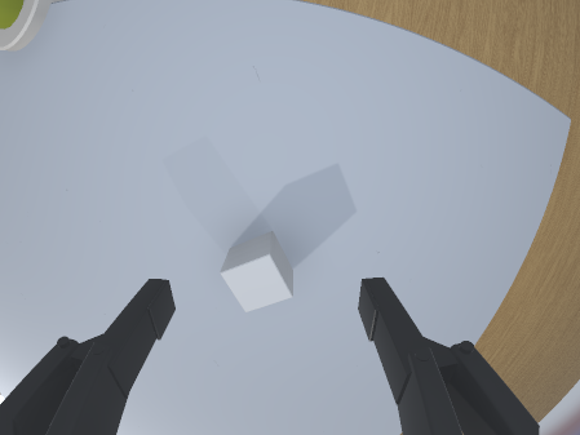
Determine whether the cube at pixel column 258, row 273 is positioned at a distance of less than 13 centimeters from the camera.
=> No.
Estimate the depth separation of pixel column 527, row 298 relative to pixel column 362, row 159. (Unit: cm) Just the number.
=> 124.9
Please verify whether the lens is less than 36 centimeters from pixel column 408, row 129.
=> Yes.
